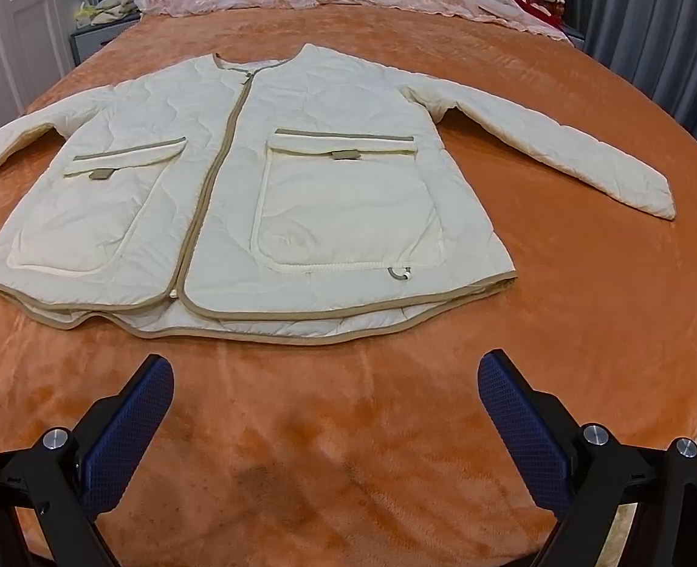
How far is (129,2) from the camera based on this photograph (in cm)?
116.4

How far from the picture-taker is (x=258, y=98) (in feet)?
1.565

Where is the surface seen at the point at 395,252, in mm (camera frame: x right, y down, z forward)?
(37, -24, 293)

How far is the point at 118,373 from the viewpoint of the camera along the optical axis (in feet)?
0.752

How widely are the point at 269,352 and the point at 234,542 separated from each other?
0.432 feet

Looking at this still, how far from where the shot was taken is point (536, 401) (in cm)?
8.4

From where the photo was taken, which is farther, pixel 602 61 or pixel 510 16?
pixel 602 61

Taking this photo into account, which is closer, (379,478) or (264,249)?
(379,478)

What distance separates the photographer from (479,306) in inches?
11.30

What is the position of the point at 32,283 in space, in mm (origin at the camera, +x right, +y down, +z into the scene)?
(-279, 7, 247)

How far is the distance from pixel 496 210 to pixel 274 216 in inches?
8.86

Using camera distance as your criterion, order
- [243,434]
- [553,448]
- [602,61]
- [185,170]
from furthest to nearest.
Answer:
[602,61]
[185,170]
[243,434]
[553,448]

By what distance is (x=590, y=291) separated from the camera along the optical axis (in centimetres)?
30.3

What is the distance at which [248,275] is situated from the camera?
0.270 m

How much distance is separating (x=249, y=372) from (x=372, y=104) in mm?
376

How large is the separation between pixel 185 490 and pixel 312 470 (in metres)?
0.079

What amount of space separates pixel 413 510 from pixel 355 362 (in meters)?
0.107

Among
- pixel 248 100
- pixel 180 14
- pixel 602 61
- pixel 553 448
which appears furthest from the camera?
pixel 602 61

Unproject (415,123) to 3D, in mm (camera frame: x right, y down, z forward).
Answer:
(85, -195, 428)

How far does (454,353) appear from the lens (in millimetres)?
260

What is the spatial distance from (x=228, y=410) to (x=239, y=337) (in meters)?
0.053

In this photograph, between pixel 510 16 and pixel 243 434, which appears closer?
pixel 243 434

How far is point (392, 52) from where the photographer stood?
27.80 inches
